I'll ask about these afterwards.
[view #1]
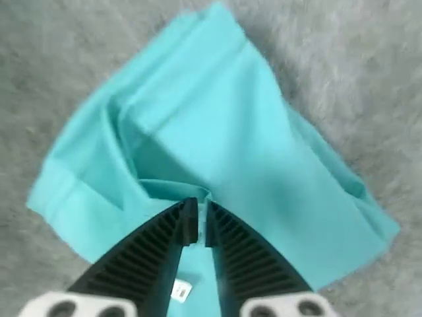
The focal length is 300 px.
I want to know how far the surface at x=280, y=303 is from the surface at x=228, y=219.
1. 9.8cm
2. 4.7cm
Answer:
2
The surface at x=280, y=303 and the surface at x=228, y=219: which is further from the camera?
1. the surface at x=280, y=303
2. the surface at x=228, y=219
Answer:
2
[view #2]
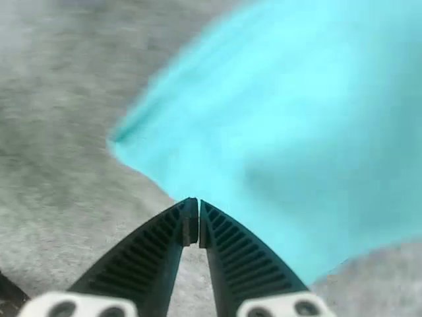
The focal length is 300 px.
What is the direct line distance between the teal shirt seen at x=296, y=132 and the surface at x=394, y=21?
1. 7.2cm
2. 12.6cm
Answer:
1
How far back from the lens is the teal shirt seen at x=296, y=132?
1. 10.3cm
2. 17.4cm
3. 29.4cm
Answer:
2
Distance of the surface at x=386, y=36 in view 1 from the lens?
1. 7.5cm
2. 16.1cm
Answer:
2
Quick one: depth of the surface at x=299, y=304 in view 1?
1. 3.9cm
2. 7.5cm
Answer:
2
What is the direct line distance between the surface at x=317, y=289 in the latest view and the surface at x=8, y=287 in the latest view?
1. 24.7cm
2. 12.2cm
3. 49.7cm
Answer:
1
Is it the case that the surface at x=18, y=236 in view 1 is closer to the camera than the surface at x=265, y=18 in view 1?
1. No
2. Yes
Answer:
1
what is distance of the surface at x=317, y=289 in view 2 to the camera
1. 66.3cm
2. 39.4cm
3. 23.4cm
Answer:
3
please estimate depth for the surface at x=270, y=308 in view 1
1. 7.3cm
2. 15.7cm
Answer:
1
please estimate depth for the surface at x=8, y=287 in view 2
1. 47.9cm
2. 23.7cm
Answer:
2
